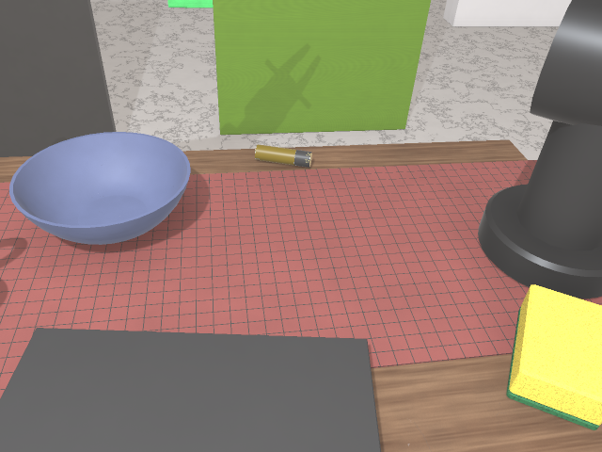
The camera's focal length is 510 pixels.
When you look at this photo, can you tell me which of the two, the sponge @ (558,357) or the battery @ (283,155), is positioned farther away from the camera that took it? Return JSON.
Answer: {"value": "battery"}
How much distance lies between the sponge @ (558,357) and the bowl @ (102,186), point to point (mm)? Return JSON.
Answer: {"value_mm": 448}
Compared with the bowl @ (102,186), is the spot at pixel (144,405) closer to the camera? Return JSON.
Answer: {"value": true}
Give the depth of the spot at pixel (127,414) relative to the camera. I need it in mm. Return JSON.
Answer: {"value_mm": 324}
What's the camera depth reading for the spot at pixel (86,323) (mm)? Return JSON.
Answer: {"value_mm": 407}
depth from camera for the spot at pixel (77,36)
I need it in mm. Return JSON.
Answer: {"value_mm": 1478}
Which sits closer to the camera, the spot at pixel (55,38) or the spot at pixel (480,92), in this frame? Return JSON.
Answer: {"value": "spot at pixel (55,38)"}
Estimate how far from the lens the spot at pixel (99,368) is. I need it in mm. Return JSON.
Answer: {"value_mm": 349}
